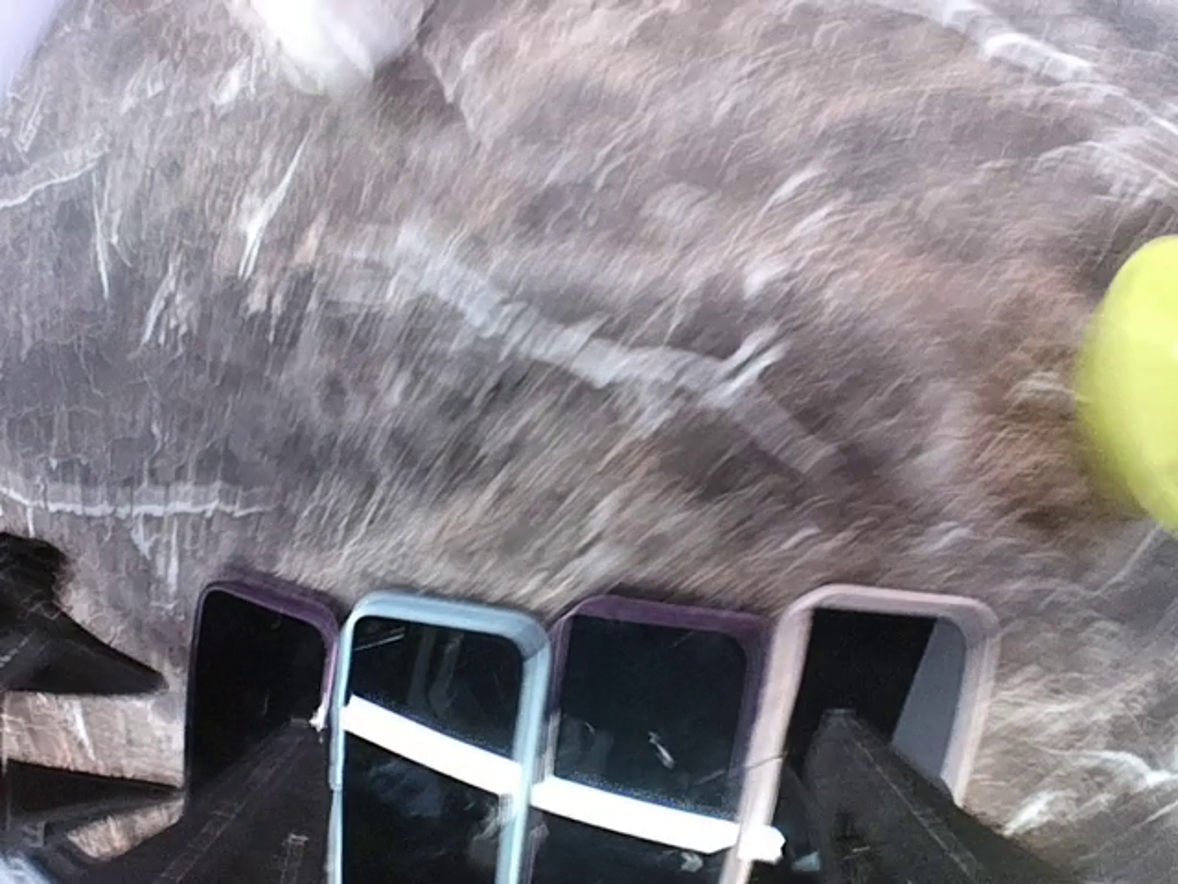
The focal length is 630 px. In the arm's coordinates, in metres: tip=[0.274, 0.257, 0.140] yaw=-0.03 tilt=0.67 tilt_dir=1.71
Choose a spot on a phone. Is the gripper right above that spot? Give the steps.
Phone: at (444, 680)
Spot straight below the gripper: (622, 668)
Gap right in the picture ≈ -0.063 m
Gap up in the picture ≈ -0.006 m
Picture right, in the arm's axes = (cos(yaw), sin(yaw)) = (cos(-0.03), sin(-0.03)) = (1.000, -0.030)
Picture up, in the arm's axes = (-sin(yaw), cos(yaw)) = (0.030, 1.000)
Move = gap right · picture right + gap up · picture up = -0.063 · (1.000, -0.030) + (-0.006) · (0.030, 1.000) = (-0.063, -0.004) m
Goal = tip + move = (0.274, 0.257) + (-0.063, -0.004) = (0.211, 0.253) m
Length of the move = √((-0.063)² + (-0.004)²) = 0.063 m
Lined up (within 0.02 m)? 0.063 ≥ 0.02, so no
